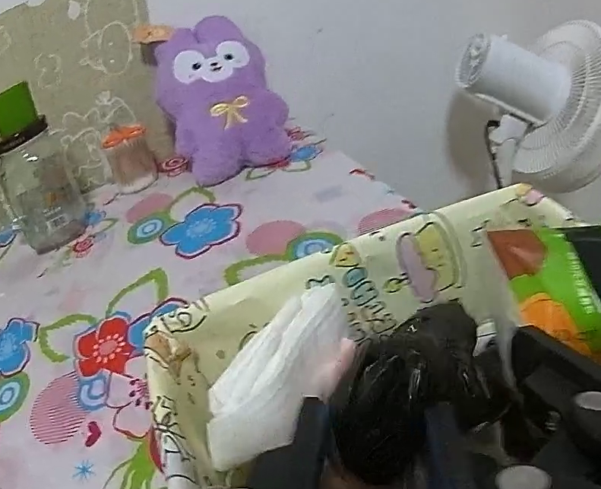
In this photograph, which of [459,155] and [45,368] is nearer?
[45,368]

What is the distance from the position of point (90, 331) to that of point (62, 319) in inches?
1.85

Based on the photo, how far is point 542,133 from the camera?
62.2 cm

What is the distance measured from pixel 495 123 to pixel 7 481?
2.349ft

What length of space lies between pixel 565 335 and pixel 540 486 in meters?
0.072

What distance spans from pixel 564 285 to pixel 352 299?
98 mm

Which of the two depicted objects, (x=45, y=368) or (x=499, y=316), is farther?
(x=45, y=368)

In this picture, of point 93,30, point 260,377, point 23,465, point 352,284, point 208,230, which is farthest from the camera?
point 93,30

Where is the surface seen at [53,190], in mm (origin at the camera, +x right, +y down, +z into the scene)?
(-272, -64, 461)

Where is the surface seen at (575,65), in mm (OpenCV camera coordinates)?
(391, -277, 569)

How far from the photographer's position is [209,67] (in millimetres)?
513

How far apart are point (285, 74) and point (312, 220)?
32.4 centimetres

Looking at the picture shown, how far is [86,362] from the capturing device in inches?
12.61

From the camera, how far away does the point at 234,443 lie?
0.151 metres

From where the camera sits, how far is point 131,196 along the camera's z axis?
55.2cm

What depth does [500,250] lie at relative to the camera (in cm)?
13.6

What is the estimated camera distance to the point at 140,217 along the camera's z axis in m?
0.495

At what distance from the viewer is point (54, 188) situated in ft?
1.511

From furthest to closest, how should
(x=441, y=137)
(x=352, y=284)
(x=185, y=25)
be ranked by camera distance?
(x=441, y=137), (x=185, y=25), (x=352, y=284)

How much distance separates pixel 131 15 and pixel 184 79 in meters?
0.140

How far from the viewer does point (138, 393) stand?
28.5 centimetres

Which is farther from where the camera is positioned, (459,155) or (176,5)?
(459,155)

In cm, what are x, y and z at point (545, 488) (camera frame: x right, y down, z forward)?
(3.4, 3.5, 5.4)
